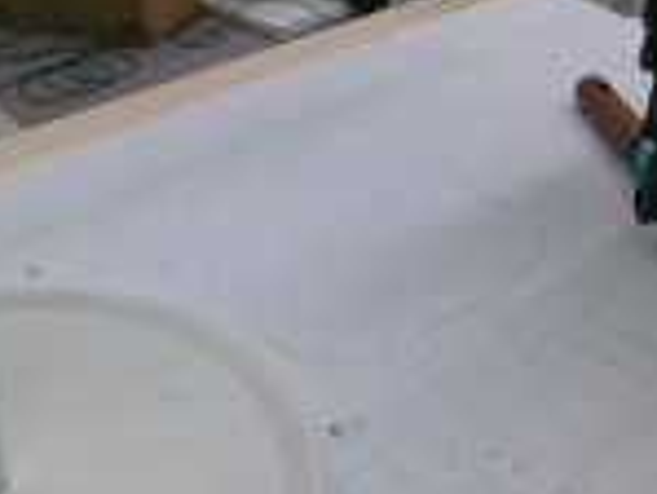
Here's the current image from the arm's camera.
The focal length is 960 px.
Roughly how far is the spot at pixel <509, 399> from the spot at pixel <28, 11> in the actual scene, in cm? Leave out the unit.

242.7

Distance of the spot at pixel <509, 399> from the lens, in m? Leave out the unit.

0.334

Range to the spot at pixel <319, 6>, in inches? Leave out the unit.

101.1

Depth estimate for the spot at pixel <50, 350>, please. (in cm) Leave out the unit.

33.1

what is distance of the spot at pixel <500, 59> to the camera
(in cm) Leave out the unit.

60.7

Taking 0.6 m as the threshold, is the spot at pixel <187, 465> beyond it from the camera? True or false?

false

